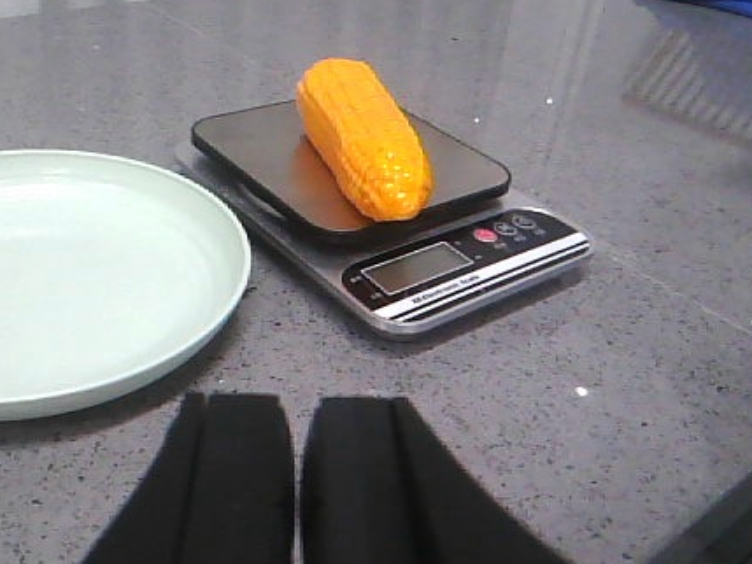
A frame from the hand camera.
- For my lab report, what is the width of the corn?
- 0.045 meters.
